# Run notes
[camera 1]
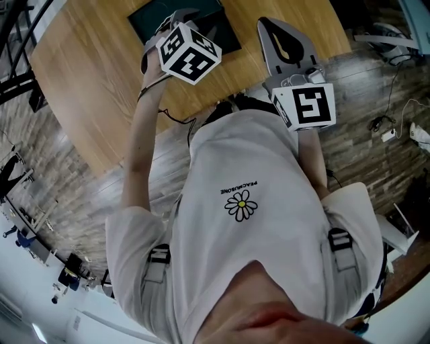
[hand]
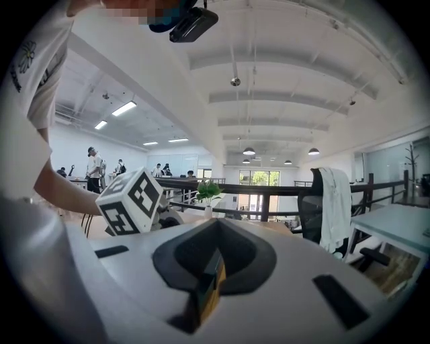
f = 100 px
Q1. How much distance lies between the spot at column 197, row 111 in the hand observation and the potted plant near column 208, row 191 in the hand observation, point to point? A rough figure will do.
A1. 272 cm

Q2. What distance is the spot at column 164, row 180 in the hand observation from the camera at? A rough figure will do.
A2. 100 cm

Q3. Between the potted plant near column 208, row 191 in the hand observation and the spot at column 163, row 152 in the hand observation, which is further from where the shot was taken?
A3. the spot at column 163, row 152 in the hand observation

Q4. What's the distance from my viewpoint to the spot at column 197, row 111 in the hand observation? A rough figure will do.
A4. 258 cm

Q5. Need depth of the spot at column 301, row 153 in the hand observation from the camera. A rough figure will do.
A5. 488 cm

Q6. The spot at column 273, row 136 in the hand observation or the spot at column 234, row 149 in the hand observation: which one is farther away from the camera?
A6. the spot at column 234, row 149 in the hand observation

